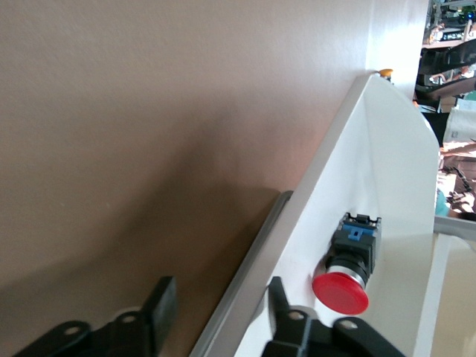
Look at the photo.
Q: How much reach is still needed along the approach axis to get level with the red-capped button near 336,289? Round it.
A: 4 cm
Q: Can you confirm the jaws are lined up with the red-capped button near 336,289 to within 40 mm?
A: No
